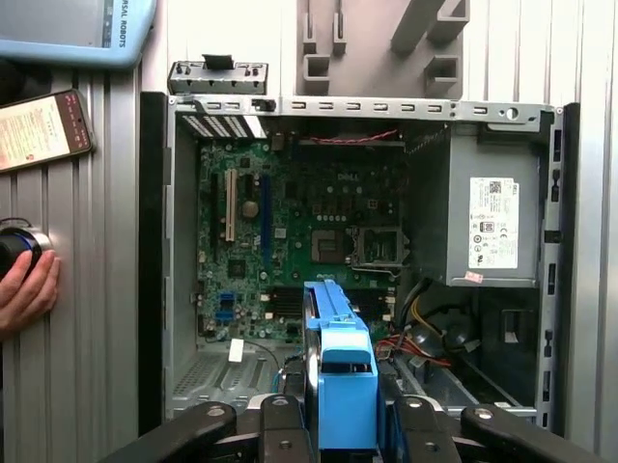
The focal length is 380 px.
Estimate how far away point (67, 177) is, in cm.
47.9
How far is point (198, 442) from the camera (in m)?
0.10
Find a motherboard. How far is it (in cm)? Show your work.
Pixel: (294, 214)
Edge pixels: (198, 241), (407, 241)
Apparent span = 407 - 198 = 209 px
Real span: about 24.8 cm
Distance from the camera = focal length * real span / apparent span = 380 * 24.8 / 209 = 45.1 cm
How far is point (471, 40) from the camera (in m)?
0.48
